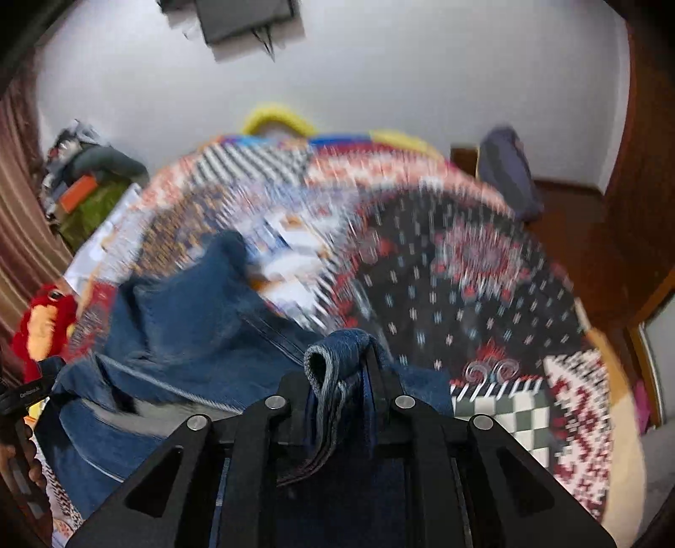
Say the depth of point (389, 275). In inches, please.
8.8

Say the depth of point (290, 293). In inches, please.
8.2

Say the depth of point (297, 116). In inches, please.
39.7

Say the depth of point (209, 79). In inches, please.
31.7

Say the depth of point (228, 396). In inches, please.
5.6

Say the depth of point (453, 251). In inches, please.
9.1

